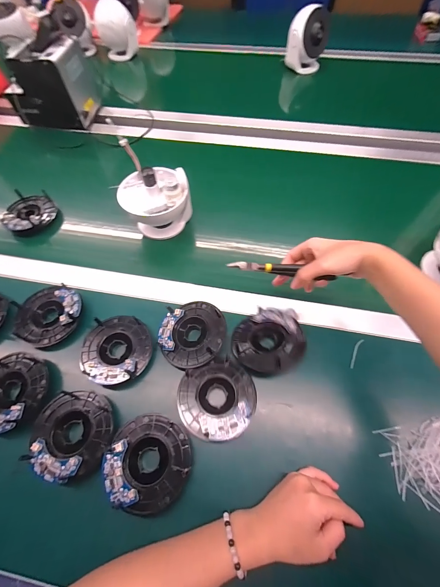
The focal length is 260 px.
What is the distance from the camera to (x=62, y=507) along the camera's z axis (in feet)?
0.99

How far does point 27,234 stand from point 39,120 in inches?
14.91

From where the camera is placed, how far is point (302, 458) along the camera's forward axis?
31.9 cm

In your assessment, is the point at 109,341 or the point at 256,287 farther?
the point at 256,287

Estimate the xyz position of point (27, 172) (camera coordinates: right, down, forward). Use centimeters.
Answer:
(-60.5, -37.7, 82.2)

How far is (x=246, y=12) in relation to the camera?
68.14 inches

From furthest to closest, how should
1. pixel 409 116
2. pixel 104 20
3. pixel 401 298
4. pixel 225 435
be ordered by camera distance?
pixel 409 116
pixel 104 20
pixel 225 435
pixel 401 298

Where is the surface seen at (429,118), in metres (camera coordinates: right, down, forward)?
(0.860, -0.716, 1.096)

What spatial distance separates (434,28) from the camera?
2.924ft

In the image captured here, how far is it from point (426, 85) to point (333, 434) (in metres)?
1.38

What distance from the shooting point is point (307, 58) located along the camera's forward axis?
0.80m

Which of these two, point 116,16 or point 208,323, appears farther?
point 116,16

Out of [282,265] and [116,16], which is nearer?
[282,265]

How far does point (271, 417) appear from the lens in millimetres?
340

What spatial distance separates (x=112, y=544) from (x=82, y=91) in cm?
89.4

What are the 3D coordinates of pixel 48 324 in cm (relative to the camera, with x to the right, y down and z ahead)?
(-26.5, 4.9, 40.0)

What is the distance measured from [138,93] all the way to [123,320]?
3.411 ft

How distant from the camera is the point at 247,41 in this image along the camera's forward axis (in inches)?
72.42

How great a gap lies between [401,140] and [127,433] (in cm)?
92.6

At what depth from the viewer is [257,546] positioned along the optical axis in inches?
9.99

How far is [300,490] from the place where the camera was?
0.27m

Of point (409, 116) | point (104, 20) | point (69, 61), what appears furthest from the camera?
point (409, 116)

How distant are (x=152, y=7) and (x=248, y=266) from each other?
1220 millimetres
